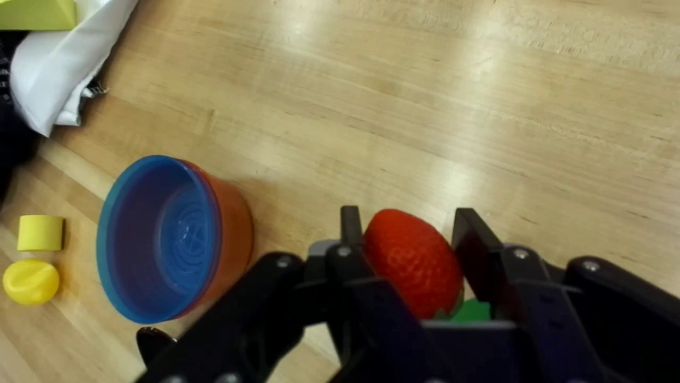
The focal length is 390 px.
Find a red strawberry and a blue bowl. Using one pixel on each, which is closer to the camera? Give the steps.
Red strawberry: pixel (413, 260), depth ≈ 14.5 cm
Blue bowl: pixel (160, 239), depth ≈ 33.1 cm
Comparison: 14.5 < 33.1
Closer: red strawberry
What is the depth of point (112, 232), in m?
0.308
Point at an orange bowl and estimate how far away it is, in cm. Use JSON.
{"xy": [234, 239], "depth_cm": 27.8}
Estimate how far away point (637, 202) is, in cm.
20.3
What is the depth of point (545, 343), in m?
0.078
